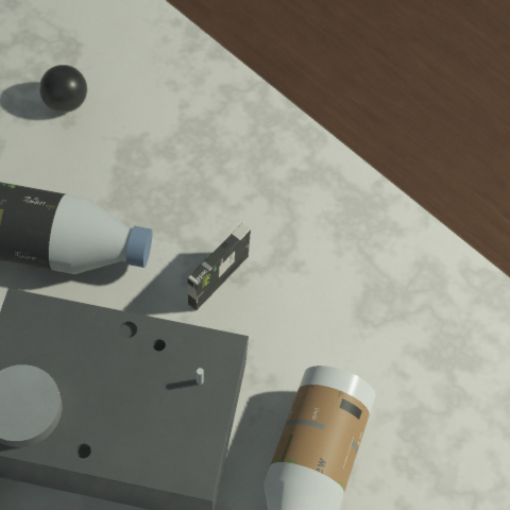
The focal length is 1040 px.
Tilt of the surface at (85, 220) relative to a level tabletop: 26°
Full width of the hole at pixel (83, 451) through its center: 1.0 centimeters
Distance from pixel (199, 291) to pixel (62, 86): 21.5 centimeters
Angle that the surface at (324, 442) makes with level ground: 7°
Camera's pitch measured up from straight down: 29°
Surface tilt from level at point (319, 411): 15°
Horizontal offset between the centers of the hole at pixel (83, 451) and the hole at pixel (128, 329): 9.2 centimeters
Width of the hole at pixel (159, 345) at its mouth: 0.9 centimeters
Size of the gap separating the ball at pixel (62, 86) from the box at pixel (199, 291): 18.5 centimeters
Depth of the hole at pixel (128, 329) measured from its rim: 0.4 centimeters
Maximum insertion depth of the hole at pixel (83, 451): 0.7 centimeters
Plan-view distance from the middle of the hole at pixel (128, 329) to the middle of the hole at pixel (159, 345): 2.5 centimeters
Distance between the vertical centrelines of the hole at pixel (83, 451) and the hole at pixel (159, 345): 9.0 centimeters
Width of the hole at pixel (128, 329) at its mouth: 1.3 centimeters
